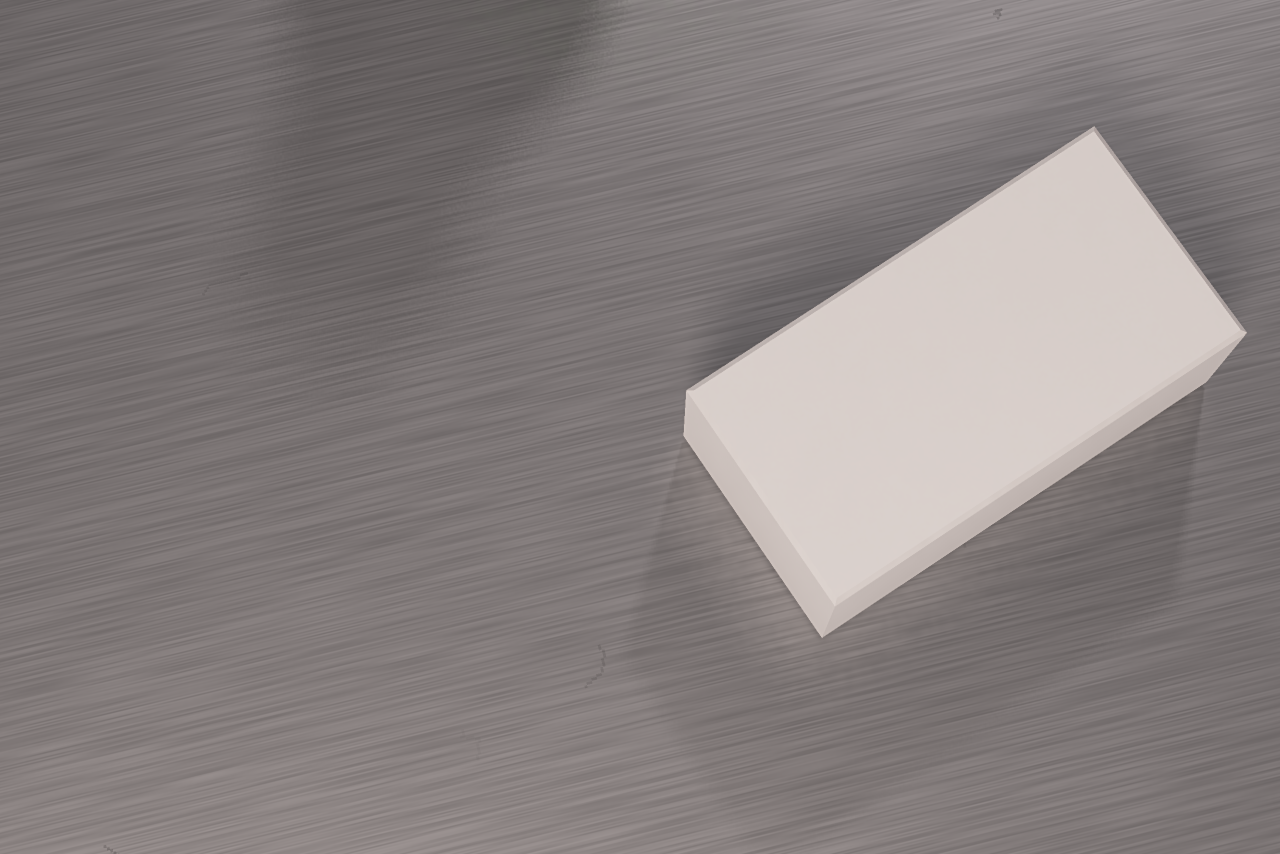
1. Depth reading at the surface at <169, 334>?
The depth is 44.1 centimeters.
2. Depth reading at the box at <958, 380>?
The depth is 40.6 centimeters.
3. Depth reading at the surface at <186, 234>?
The depth is 44.5 centimeters.
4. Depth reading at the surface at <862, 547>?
The depth is 40.1 centimeters.
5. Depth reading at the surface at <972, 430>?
The depth is 40.4 centimeters.
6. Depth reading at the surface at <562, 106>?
The depth is 45.0 centimeters.
